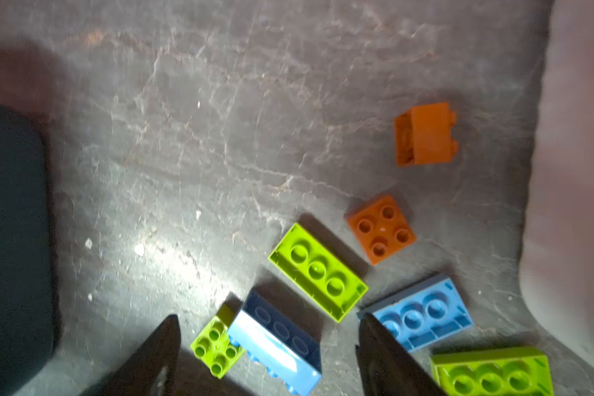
Prompt: If a text caption were centered exactly between the blue brick at (275, 341) and the orange-brown lego at (378, 223), on which side of the caption would the orange-brown lego at (378, 223) be: right or left?
a) right b) left
Response: a

Prompt: Scrolling through this picture from its upper end, which of the blue brick at (275, 341) or the long lime brick at (323, 277) do you come across first?
a) the long lime brick b) the blue brick
Response: a

Prompt: Quick one, camera's view: which side of the long lime brick at (323, 277) is farther from the gripper, right or left?
a) right b) left
Response: a

Prompt: Cropping away the upper part of the picture bit by bit, which of the long lime brick at (323, 277) or the blue brick at (275, 341) is the last to remain?
a) the long lime brick b) the blue brick
Response: b

Prompt: Looking through the camera, which side of the blue brick at (275, 341) does the orange-brown lego at (378, 223) not sit on, left or right?
a) right b) left
Response: b

